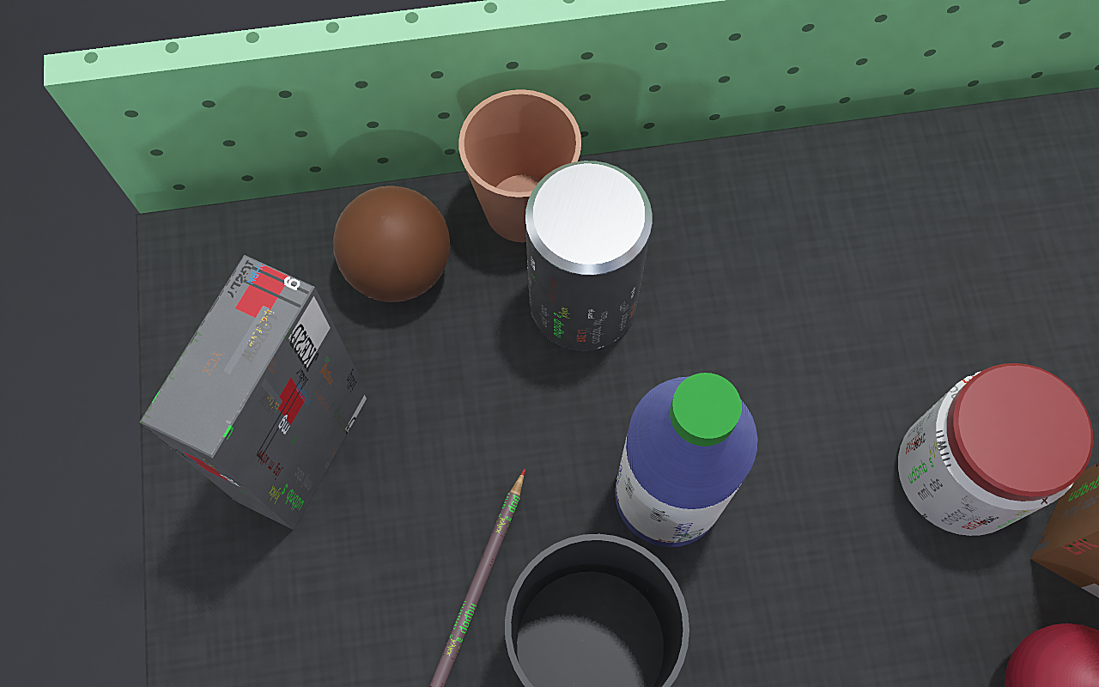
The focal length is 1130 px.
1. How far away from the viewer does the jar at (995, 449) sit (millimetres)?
567
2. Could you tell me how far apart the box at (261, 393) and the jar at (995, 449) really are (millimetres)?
361
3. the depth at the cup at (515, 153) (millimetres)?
704
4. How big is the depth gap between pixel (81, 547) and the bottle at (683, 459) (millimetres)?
1042
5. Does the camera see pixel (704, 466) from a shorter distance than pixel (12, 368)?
yes
